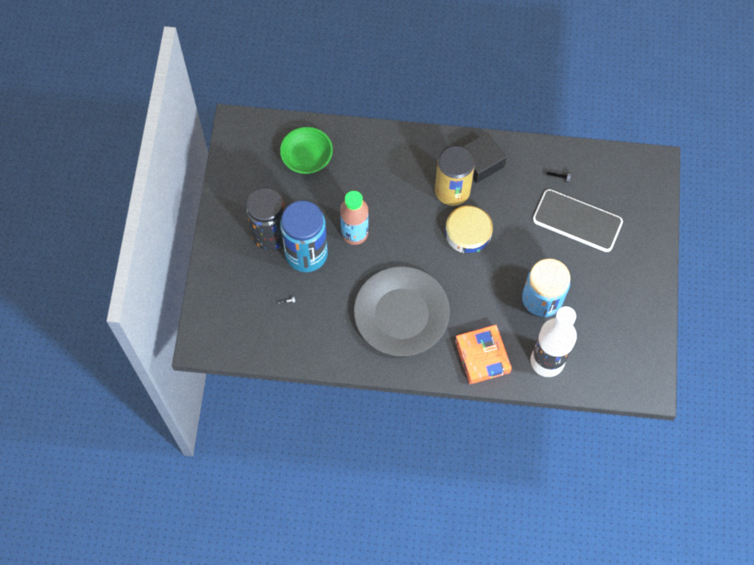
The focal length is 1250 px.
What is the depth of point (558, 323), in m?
2.008
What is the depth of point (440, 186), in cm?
227.5
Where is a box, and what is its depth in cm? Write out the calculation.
Pixel: (483, 354)
Edges: (475, 330), (491, 377)
Apparent span = √((491 - 475)² + (377 - 330)²) = 50 px
Real span ≈ 9.0 cm
Distance = focal length · real span / apparent span = 1250 · 9.0 / 50 = 225.0 cm
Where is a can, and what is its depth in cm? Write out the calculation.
Pixel: (454, 175)
Edges: (436, 172), (472, 178)
Apparent span = √((472 - 436)² + (178 - 172)²) = 36 px
Real span ≈ 6.4 cm
Distance = focal length · real span / apparent span = 1250 · 6.4 / 36 = 222.2 cm
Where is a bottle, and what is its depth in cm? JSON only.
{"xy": [354, 218], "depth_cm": 219.9}
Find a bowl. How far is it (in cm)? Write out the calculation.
Pixel: (306, 150)
Edges: (280, 150), (332, 150)
Apparent span = 332 - 280 = 52 px
Real span ≈ 9.7 cm
Distance = focal length · real span / apparent span = 1250 · 9.7 / 52 = 233.2 cm
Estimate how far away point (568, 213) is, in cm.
231.4
